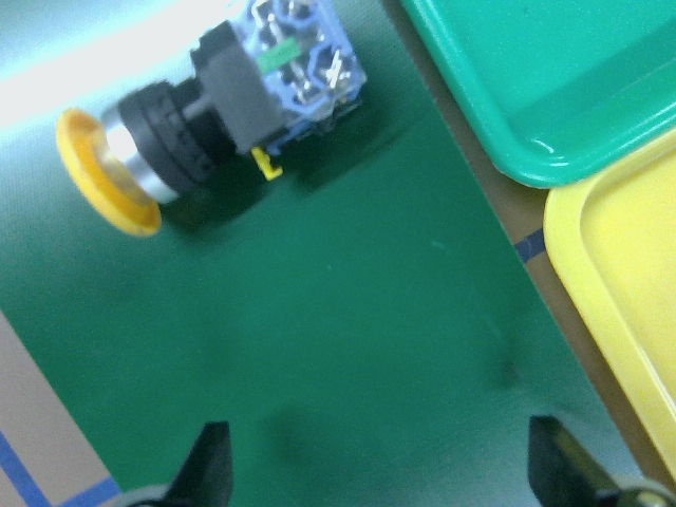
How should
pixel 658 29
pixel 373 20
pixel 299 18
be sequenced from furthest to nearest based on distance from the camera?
pixel 658 29 > pixel 373 20 > pixel 299 18

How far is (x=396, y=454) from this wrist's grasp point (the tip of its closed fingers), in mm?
11

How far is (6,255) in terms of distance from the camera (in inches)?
6.16

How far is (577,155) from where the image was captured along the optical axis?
0.612 feet

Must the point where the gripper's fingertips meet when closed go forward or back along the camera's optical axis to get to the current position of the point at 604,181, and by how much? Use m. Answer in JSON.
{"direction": "forward", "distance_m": 0.042}

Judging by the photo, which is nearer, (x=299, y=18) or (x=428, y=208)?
(x=299, y=18)

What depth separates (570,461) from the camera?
0.387 ft

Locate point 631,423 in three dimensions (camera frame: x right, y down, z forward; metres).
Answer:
(0.135, 0.079, 0.228)

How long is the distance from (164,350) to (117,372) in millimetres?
17

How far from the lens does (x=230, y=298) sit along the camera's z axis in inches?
6.18

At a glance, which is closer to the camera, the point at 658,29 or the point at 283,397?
the point at 283,397

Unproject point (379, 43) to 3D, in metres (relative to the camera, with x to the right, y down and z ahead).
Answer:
(0.012, -0.063, 0.148)

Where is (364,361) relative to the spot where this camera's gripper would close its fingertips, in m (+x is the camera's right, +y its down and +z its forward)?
(-0.004, -0.023, -0.002)

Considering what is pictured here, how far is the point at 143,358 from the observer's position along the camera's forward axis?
0.522ft

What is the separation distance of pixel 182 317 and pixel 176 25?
9.0 cm

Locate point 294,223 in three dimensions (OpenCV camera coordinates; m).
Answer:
(-0.014, -0.009, 0.154)

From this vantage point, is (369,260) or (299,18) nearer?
(299,18)

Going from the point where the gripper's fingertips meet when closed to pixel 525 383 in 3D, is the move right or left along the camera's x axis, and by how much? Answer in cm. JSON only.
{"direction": "right", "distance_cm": 4.7}

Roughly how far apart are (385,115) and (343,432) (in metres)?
0.102

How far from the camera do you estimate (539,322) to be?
0.507ft

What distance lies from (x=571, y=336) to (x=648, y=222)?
0.199 ft

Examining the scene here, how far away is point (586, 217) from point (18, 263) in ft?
0.727

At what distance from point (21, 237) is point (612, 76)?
0.766ft

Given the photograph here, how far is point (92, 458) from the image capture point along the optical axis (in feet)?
0.775

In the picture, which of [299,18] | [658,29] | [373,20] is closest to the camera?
[299,18]

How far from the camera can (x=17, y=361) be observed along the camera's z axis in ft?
0.761

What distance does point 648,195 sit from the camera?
0.217m
